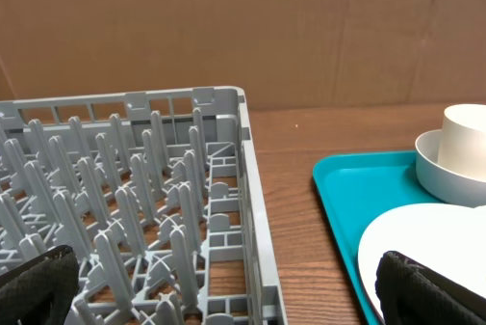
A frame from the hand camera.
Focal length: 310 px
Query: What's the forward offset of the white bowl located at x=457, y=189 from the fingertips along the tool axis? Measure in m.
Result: Something like 0.202 m.
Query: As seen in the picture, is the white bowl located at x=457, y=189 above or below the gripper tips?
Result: In the picture, the white bowl located at x=457, y=189 is above the gripper tips.
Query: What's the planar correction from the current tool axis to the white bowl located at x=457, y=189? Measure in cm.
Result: Shift 23.8 cm right and 10.4 cm down.
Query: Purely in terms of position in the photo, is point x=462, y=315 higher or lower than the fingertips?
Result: In the photo, point x=462, y=315 appears lower than the fingertips.
